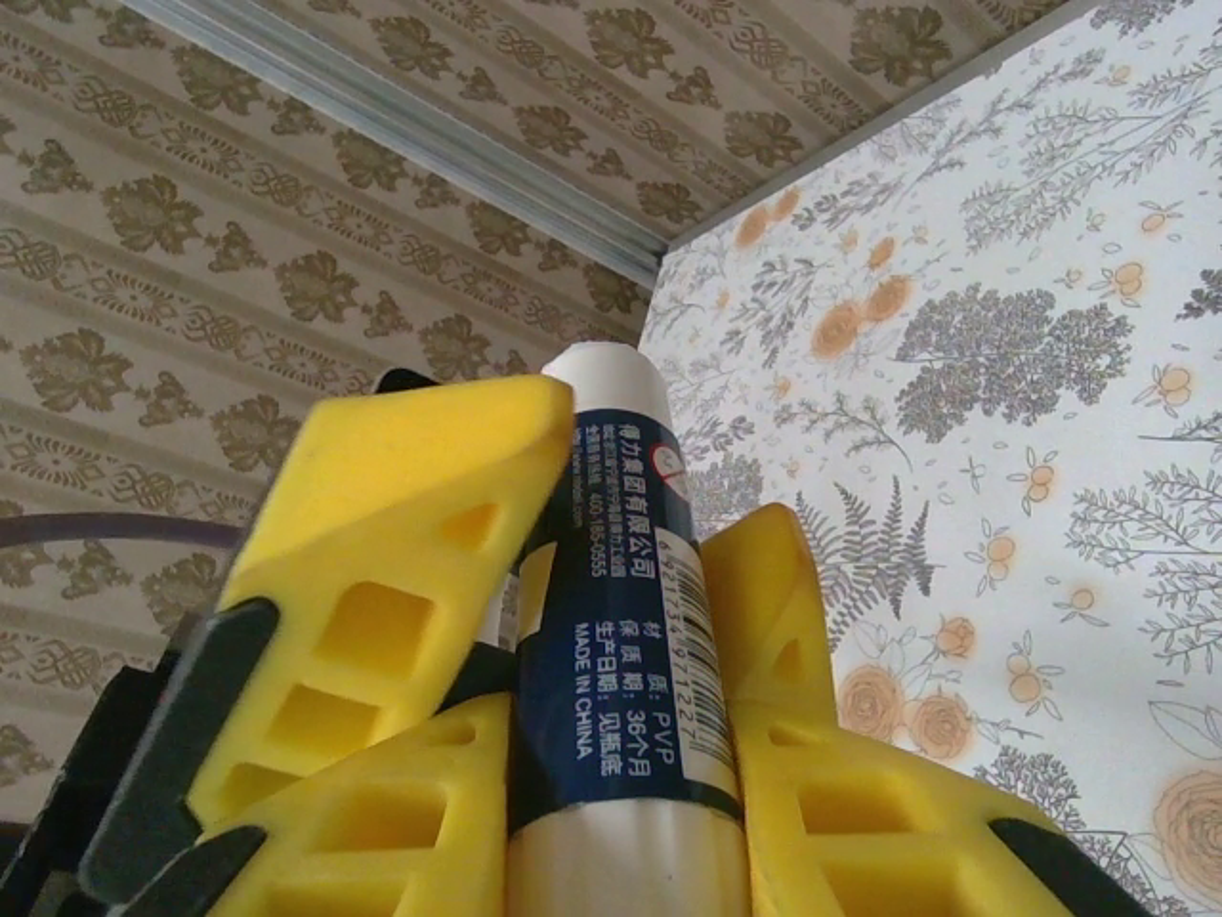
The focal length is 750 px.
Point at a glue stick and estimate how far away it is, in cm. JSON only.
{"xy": [625, 807], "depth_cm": 6.9}
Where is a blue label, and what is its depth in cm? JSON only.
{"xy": [621, 707], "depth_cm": 7.6}
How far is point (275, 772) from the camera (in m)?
0.081
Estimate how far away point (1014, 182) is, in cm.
40.0
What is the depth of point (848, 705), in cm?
37.4
